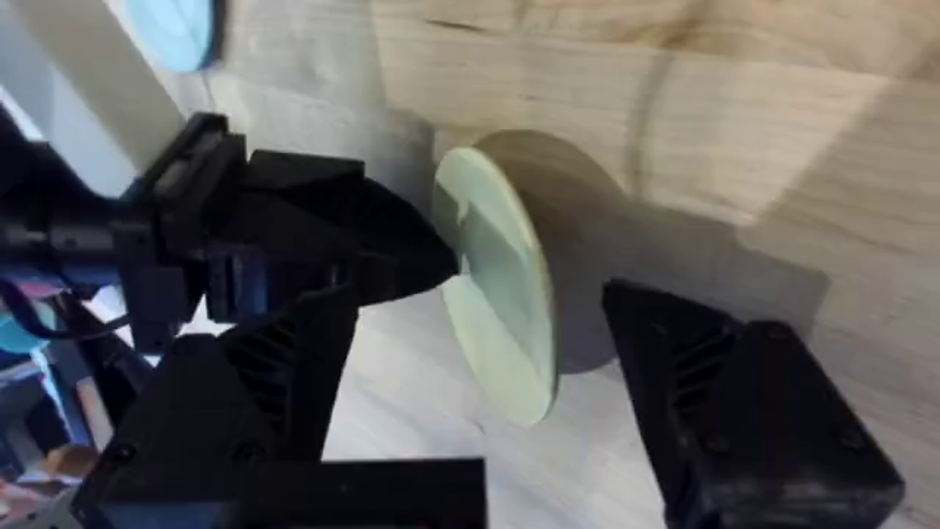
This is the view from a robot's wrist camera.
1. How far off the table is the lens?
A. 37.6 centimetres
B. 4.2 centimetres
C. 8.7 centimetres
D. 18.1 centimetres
D
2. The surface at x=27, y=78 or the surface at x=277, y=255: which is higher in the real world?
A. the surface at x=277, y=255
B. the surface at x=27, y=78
B
